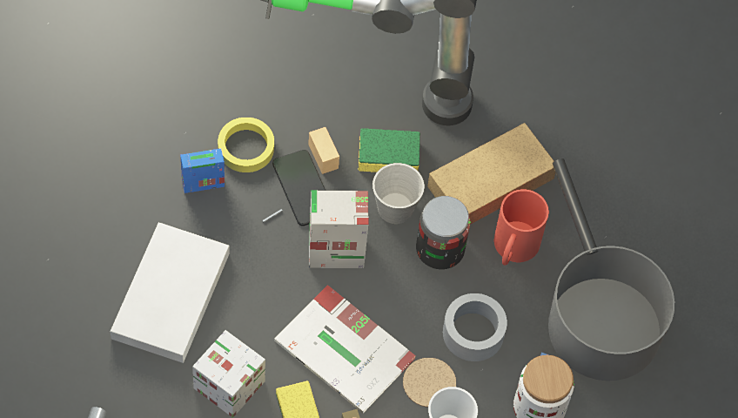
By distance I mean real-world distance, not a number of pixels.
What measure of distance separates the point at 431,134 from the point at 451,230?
0.287 m

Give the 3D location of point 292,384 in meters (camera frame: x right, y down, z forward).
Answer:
(-0.127, 0.293, 3.499)

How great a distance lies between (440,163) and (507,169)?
0.422ft

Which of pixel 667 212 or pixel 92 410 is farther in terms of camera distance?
pixel 667 212

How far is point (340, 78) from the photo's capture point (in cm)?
379.1

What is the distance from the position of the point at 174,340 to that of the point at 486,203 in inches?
23.29

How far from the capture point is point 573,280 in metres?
3.591

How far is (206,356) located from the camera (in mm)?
3416

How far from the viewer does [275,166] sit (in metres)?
3.687

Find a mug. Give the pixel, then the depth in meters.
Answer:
(520, 225), 3.660 meters

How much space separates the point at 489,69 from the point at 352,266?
1.586 ft

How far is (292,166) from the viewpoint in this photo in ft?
12.103

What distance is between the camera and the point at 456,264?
142.24 inches

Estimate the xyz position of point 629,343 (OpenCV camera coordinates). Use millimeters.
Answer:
(444, 229, 3562)

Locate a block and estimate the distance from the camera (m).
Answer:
(324, 150), 3.668 m

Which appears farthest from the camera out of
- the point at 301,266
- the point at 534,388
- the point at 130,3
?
the point at 130,3

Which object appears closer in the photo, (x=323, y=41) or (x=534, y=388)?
(x=534, y=388)

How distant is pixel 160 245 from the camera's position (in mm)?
3575

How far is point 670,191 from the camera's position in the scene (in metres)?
3.714
